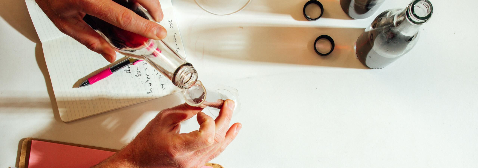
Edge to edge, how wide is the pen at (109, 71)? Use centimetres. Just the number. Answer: 1.3
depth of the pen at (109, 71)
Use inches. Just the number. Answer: 22.1
